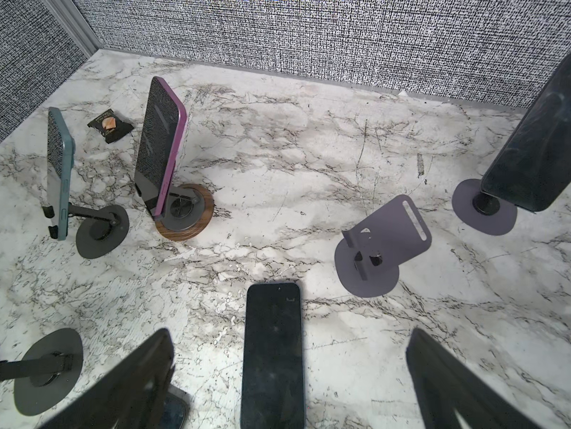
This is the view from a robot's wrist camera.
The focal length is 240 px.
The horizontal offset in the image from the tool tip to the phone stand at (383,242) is 97 millimetres to the right.
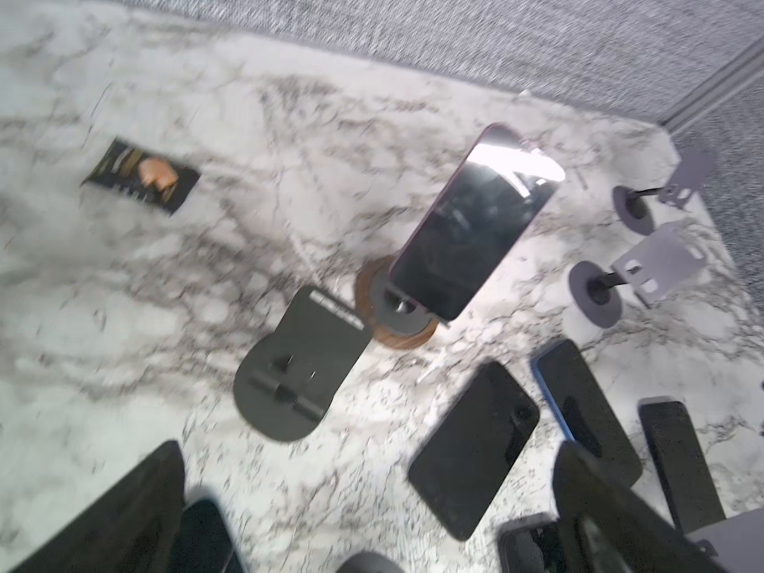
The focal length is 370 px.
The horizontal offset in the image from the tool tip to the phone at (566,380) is 220 millimetres to the right.
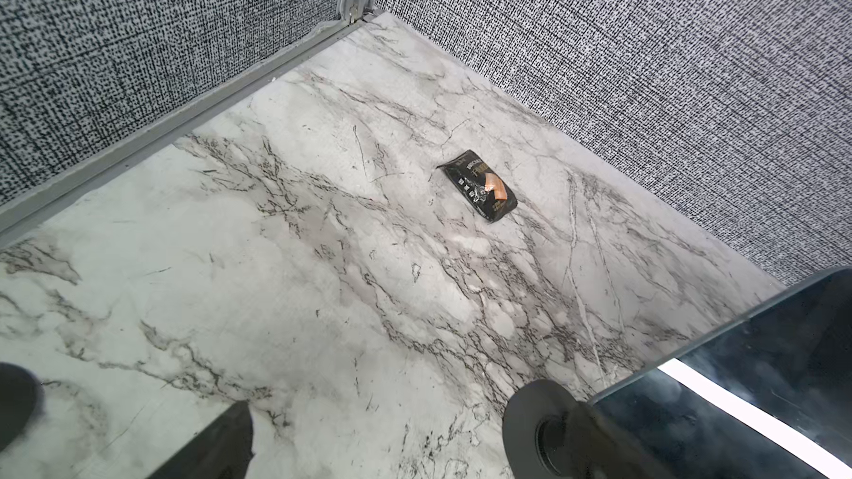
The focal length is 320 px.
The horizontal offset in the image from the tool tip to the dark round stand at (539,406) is 99 millimetres to the right.
